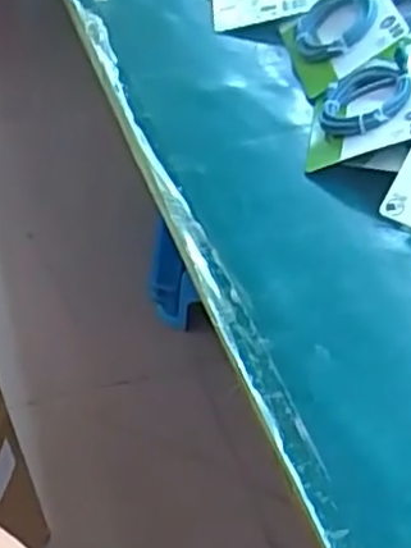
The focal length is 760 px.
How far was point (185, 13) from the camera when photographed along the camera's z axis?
2.977 ft

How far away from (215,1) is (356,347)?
530 millimetres

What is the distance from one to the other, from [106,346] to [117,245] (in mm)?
260

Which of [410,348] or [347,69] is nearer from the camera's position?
[410,348]

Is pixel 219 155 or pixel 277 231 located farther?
pixel 219 155

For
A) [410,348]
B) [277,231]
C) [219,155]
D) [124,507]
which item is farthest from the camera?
[124,507]

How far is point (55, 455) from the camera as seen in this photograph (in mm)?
1372

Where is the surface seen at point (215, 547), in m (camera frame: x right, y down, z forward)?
(0.018, 0.439, 1.174)

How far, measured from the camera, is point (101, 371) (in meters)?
1.953

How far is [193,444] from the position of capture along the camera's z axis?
4.250ft

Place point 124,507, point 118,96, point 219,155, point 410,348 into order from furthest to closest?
point 124,507 > point 118,96 > point 219,155 > point 410,348

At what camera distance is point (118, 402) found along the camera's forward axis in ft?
4.531

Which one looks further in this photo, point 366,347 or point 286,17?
point 286,17

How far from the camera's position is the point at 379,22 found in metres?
0.745

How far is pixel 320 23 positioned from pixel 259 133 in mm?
155

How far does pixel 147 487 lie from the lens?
4.172 ft

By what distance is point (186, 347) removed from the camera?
173.5cm

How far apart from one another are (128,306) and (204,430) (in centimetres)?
60.2

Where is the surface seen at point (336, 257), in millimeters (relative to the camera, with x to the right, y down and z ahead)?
(96, -10, 583)

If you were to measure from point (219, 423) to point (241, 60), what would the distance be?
0.665m

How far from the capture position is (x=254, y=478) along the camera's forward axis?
1231 millimetres

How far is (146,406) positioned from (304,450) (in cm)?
93.6

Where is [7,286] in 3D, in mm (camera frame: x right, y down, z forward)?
(-538, 35, 2067)
